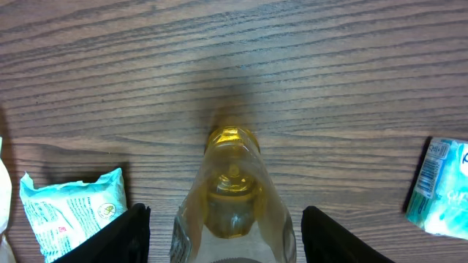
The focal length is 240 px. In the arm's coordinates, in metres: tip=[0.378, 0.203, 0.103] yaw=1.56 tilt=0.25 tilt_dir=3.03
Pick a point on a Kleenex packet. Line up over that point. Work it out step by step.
Kleenex packet: at (437, 207)
Where the gripper would land: (228, 149)
Gap right in the picture ≈ 0.162 m
Gap up in the picture ≈ -0.040 m
Picture right, in the arm's axes = (cos(yaw), sin(yaw)) = (cos(1.56), sin(1.56)) = (0.011, 1.000)
Picture up, in the arm's axes = (-sin(yaw), cos(yaw)) = (-1.000, 0.011)
Move = gap right · picture right + gap up · picture up = 0.162 · (0.011, 1.000) + (-0.040) · (-1.000, 0.011) = (0.042, 0.162) m
Target = tip + move = (0.378, 0.203) + (0.042, 0.162) = (0.420, 0.365) m
Distance to move = √(0.042² + 0.162²) = 0.167 m
Lined up to begin with (within 0.02 m)? 0.167 ≥ 0.02, so no
